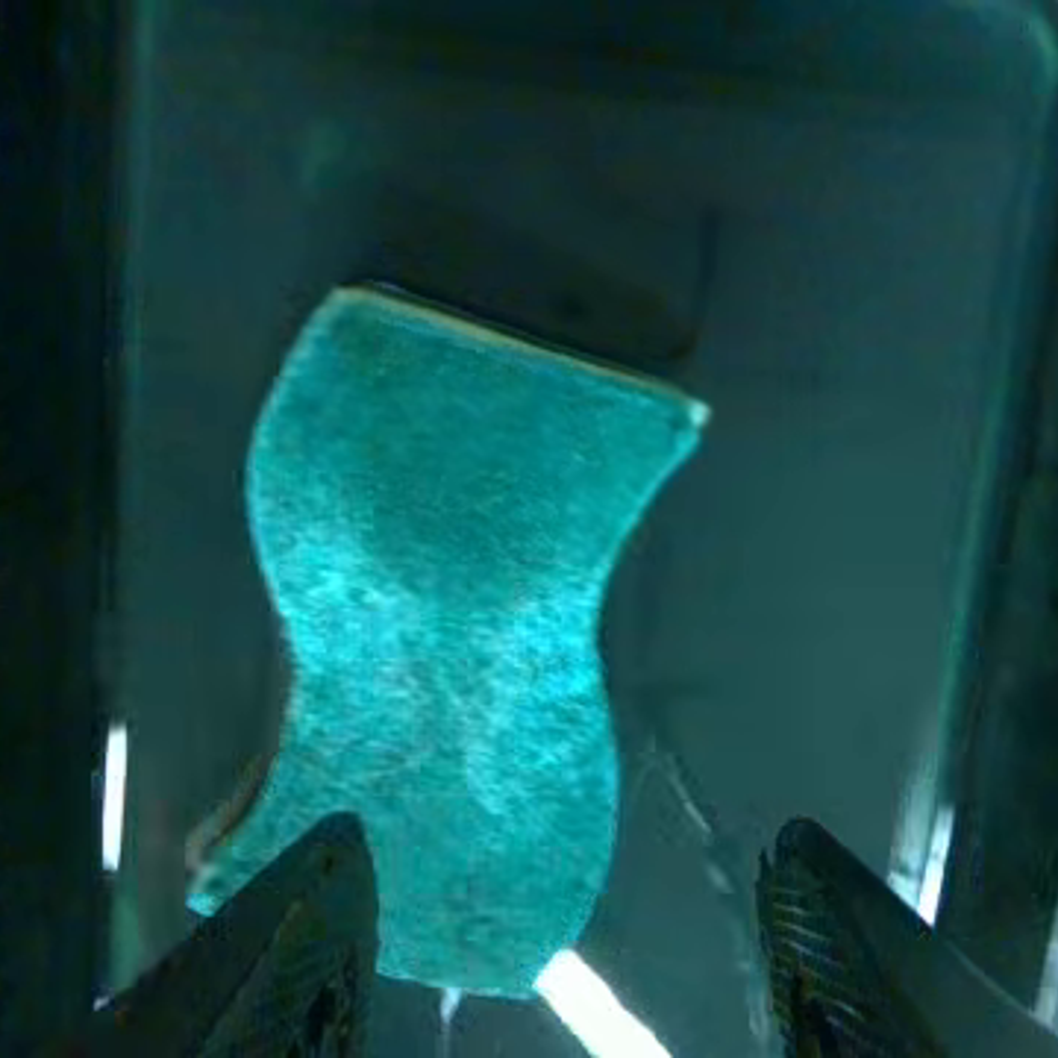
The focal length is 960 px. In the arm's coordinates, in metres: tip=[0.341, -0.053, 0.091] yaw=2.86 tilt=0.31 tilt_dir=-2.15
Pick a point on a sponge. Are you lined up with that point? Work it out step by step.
Sponge: pixel (459, 633)
Where the gripper would land: (523, 653)
Error right in the image ≈ -0.010 m
Error up in the image ≈ 0.003 m
Image right, in the arm's axes = (cos(yaw), sin(yaw)) = (cos(2.86), sin(2.86)) = (-0.961, 0.278)
Image up, in the arm's axes = (-sin(yaw), cos(yaw)) = (-0.278, -0.961)
Move = error right × image right + error up × image up = -0.010 × (-0.961, 0.278) + 0.003 × (-0.278, -0.961) = (0.009, -0.006) m
New position = tip + move = (0.341, -0.053) + (0.009, -0.006) = (0.350, -0.059) m
Length of the move = √(0.009² + (-0.006)²) = 0.011 m
Lined up (within 0.02 m)? 0.011 < 0.02, so yes
